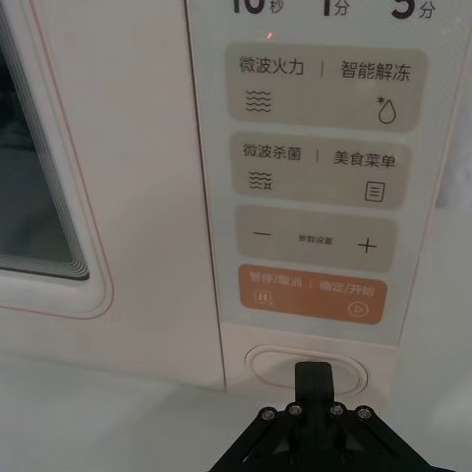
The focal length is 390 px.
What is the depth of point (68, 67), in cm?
12.3
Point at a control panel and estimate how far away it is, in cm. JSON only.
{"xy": [314, 188], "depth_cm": 13.0}
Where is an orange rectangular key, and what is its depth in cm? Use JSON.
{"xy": [313, 293], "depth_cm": 15.5}
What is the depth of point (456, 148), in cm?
45.8
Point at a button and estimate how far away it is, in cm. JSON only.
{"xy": [274, 368], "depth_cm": 18.4}
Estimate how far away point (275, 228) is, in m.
0.141
